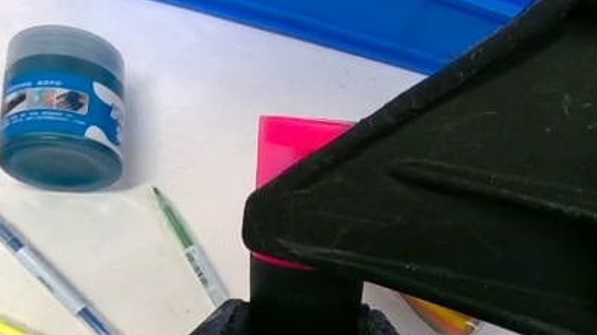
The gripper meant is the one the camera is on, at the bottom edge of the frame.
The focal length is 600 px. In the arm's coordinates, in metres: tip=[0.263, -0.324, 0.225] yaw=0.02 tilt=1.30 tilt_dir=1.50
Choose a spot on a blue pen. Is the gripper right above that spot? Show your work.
Blue pen: at (26, 255)
Going straight down, the gripper lands at: (303, 320)
Offset right in the picture: about -0.105 m
Offset up in the picture: about 0.083 m
Picture right, in the arm's axes = (cos(yaw), sin(yaw)) = (cos(0.02), sin(0.02)) = (1.000, 0.020)
Picture up, in the arm's axes = (-sin(yaw), cos(yaw)) = (-0.020, 1.000)
Move = offset right * picture right + offset up * picture up = -0.105 * (1.000, 0.020) + 0.083 * (-0.020, 1.000) = (-0.107, 0.081) m
Goal = tip + move = (0.263, -0.324) + (-0.107, 0.081) = (0.156, -0.243) m
Length of the move = sqrt((-0.107)^2 + 0.081^2) = 0.134 m
Lined up (within 0.02 m)? 0.134 >= 0.02, so no
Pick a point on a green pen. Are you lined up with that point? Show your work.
Green pen: at (194, 252)
Going straight down, the gripper lands at: (303, 320)
Offset right in the picture: about -0.014 m
Offset up in the picture: about 0.098 m
Picture right, in the arm's axes = (cos(yaw), sin(yaw)) = (cos(0.02), sin(0.02)) = (1.000, 0.020)
Picture up, in the arm's axes = (-sin(yaw), cos(yaw)) = (-0.020, 1.000)
Move = offset right * picture right + offset up * picture up = -0.014 * (1.000, 0.020) + 0.098 * (-0.020, 1.000) = (-0.016, 0.098) m
Goal = tip + move = (0.263, -0.324) + (-0.016, 0.098) = (0.247, -0.226) m
Length of the move = sqrt((-0.016)^2 + 0.098^2) = 0.099 m
Lined up (within 0.02 m)? 0.099 >= 0.02, so no
